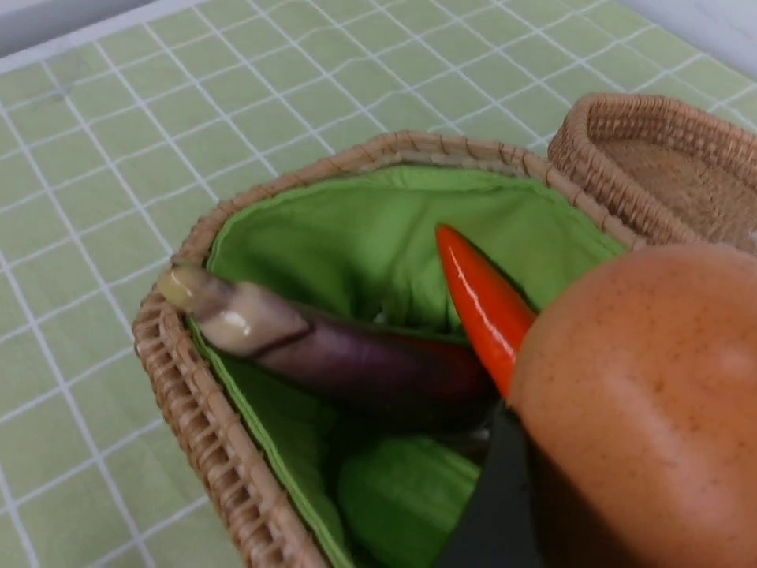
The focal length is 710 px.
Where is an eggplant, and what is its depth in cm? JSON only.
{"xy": [408, 379], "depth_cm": 27.4}
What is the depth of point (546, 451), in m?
0.11
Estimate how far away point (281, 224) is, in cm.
27.0
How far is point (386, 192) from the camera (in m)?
0.28
